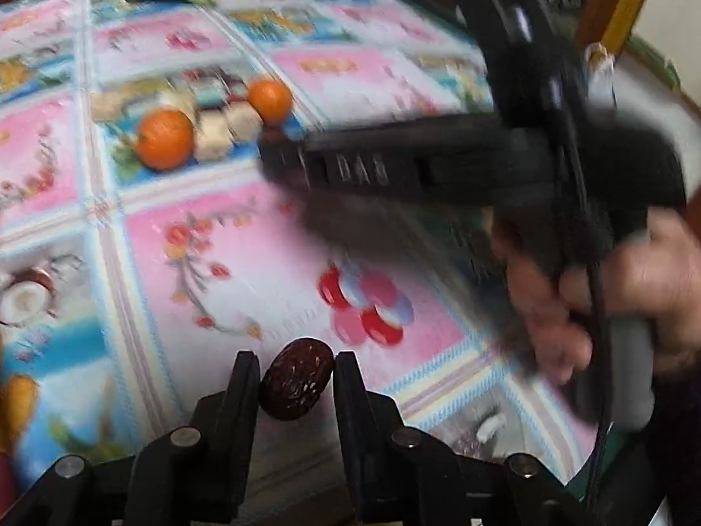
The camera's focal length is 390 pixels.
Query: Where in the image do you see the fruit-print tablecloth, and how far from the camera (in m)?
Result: (237, 245), 0.18 m
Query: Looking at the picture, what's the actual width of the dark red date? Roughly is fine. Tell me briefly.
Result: Something like 0.02 m.
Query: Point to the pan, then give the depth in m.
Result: This image doesn't seem to have a pan in it.
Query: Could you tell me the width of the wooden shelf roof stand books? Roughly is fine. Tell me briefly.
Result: I can't spot any wooden shelf roof stand books.
